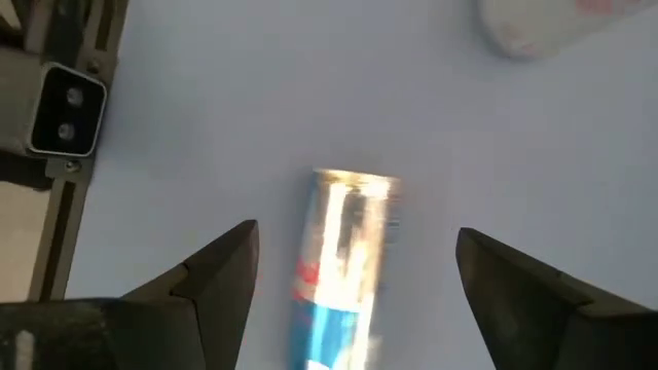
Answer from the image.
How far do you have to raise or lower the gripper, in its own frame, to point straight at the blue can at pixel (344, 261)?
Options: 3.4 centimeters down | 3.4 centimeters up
3.4 centimeters down
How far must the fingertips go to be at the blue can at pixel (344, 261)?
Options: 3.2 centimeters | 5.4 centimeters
5.4 centimeters
